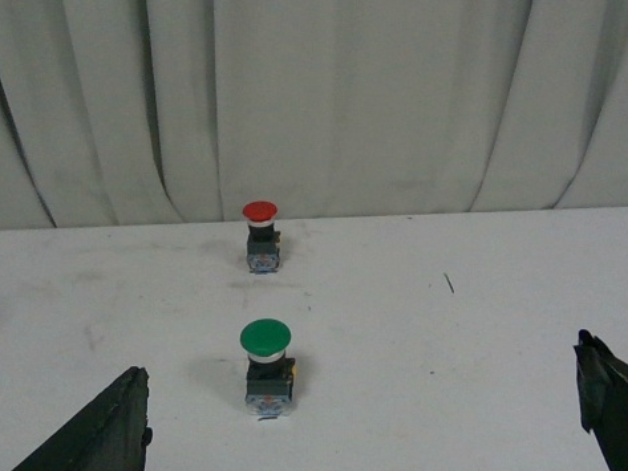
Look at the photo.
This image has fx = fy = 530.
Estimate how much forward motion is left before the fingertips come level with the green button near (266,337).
Close to 23.0 centimetres.
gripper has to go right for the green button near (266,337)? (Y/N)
N
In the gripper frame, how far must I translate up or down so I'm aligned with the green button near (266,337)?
It's 18.2 centimetres down.
